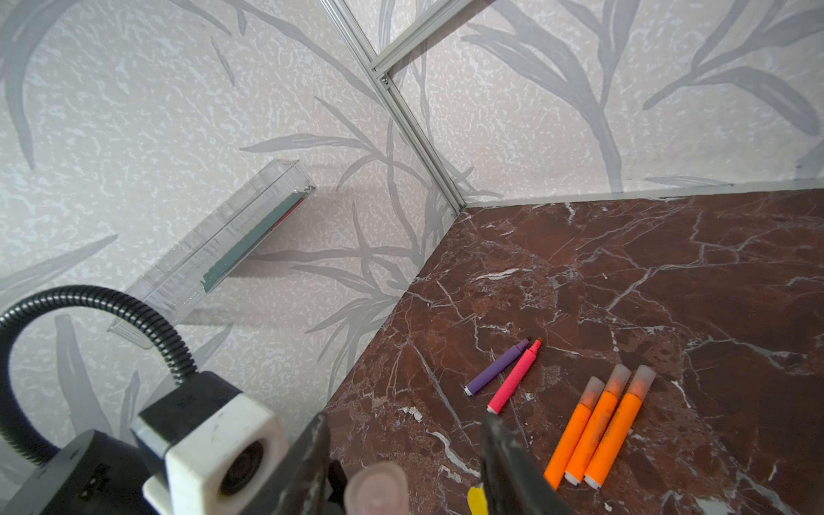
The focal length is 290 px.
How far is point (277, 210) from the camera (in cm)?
49.6
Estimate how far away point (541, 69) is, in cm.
47.0
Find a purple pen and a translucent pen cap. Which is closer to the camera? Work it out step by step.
Purple pen: at (516, 351), depth ≈ 42.6 cm
Translucent pen cap: at (645, 374), depth ≈ 31.6 cm
Compare the depths: 31.6 < 42.6
Closer: translucent pen cap
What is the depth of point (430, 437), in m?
0.43
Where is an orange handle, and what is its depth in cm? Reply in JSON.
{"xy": [602, 413], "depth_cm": 31.5}
